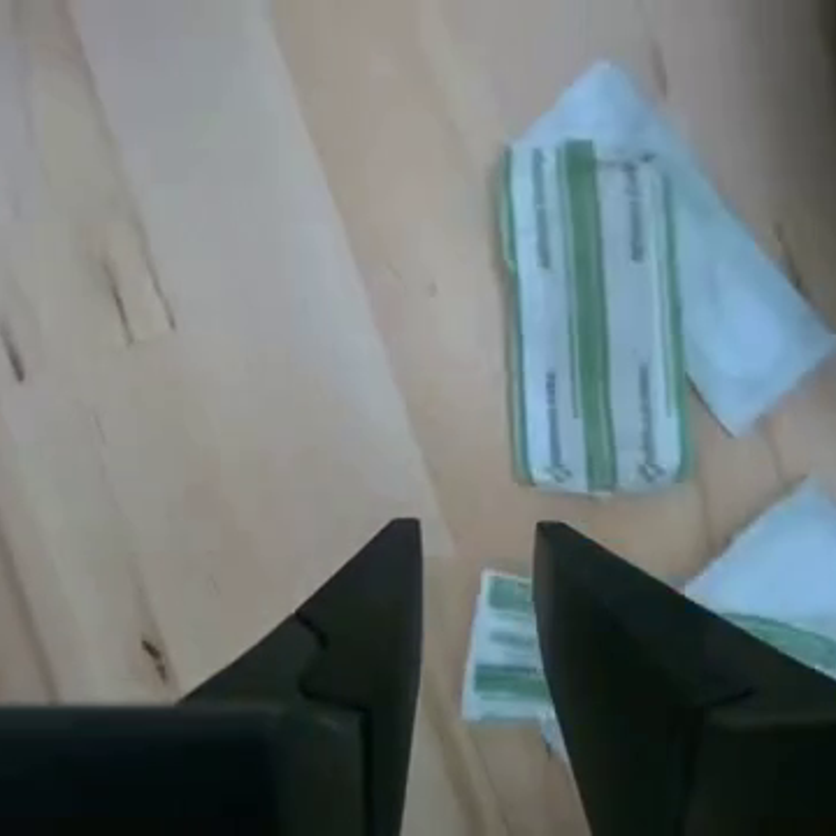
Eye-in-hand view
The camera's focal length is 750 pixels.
need width of the slim green-white strip packet located at 588,212
(Unit: millimetres) Number only.
Answer:
41
Please estimate the real-world length of the slim green-white strip packet located at 588,212, taking its longest visible dimension. (Unit: millimetres) Number only.
Answer:
86
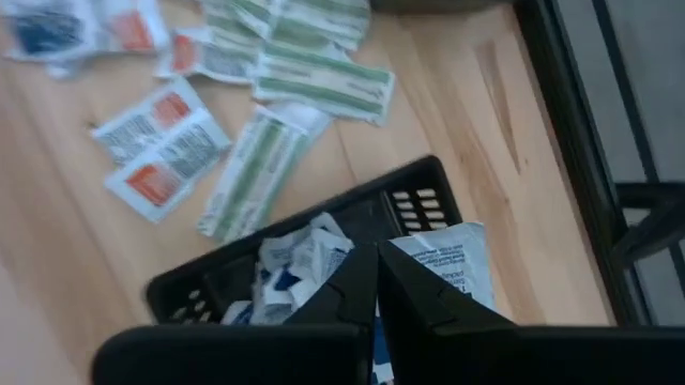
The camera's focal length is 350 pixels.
need width of the white packet located at 153,183
(Unit: millimetres) Number only.
Answer:
32
Please estimate the real-world length of the white packet located at 153,183, taking its longest visible dimension. (Unit: millimetres) Number only.
Answer:
64
